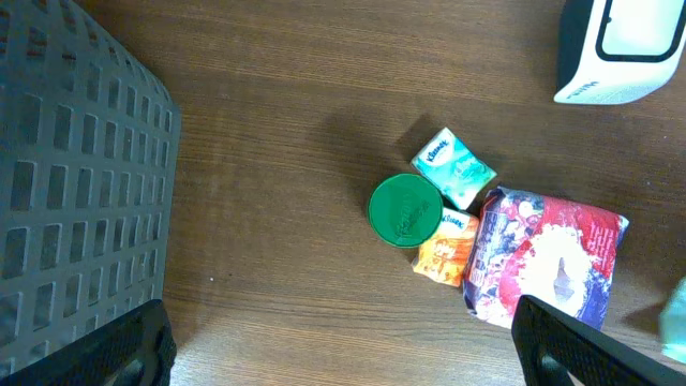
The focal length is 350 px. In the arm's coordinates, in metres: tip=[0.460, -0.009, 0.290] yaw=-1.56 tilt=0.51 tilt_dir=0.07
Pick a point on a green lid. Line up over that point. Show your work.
Green lid: at (405, 203)
Where the gripper would land: (351, 236)
Gap right in the image ≈ 0.047 m
Gap up in the image ≈ 0.037 m
Image right, in the arm's axes = (cos(yaw), sin(yaw)) = (cos(-1.56), sin(-1.56)) = (0.011, -1.000)
Image up, in the arm's axes = (-sin(yaw), cos(yaw)) = (1.000, 0.011)
Move = gap right · image right + gap up · image up = 0.047 · (0.011, -1.000) + 0.037 · (1.000, 0.011) = (0.038, -0.047) m
Goal = tip + move = (0.460, -0.009) + (0.038, -0.047) = (0.498, -0.056) m
Length of the move = √(0.038² + (-0.047)²) = 0.060 m
Lined up before the move (within 0.02 m)? 0.060 ≥ 0.02, so no
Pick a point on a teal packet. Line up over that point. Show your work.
Teal packet: at (446, 162)
Where the gripper would land: (351, 236)
Gap right in the image ≈ 0.097 m
Gap up in the image ≈ 0.081 m
Image right, in the arm's axes = (cos(yaw), sin(yaw)) = (cos(-1.56), sin(-1.56)) = (0.011, -1.000)
Image up, in the arm's axes = (-sin(yaw), cos(yaw)) = (1.000, 0.011)
Move = gap right · image right + gap up · image up = 0.097 · (0.011, -1.000) + 0.081 · (1.000, 0.011) = (0.082, -0.096) m
Goal = tip + move = (0.460, -0.009) + (0.082, -0.096) = (0.542, -0.105) m
Length of the move = √(0.082² + (-0.096)²) = 0.126 m
Lined up before the move (within 0.02 m)? 0.126 ≥ 0.02, so no
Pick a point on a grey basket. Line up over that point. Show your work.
Grey basket: at (91, 116)
Where the gripper would land: (351, 236)
Gap right in the image ≈ -0.184 m
Gap up in the image ≈ 0.094 m
Image right, in the arm's axes = (cos(yaw), sin(yaw)) = (cos(-1.56), sin(-1.56)) = (0.011, -1.000)
Image up, in the arm's axes = (-sin(yaw), cos(yaw)) = (1.000, 0.011)
Move = gap right · image right + gap up · image up = -0.184 · (0.011, -1.000) + 0.094 · (1.000, 0.011) = (0.092, 0.185) m
Goal = tip + move = (0.460, -0.009) + (0.092, 0.185) = (0.552, 0.176) m
Length of the move = √(0.092² + 0.185²) = 0.207 m
Lined up before the move (within 0.02 m)? 0.207 ≥ 0.02, so no
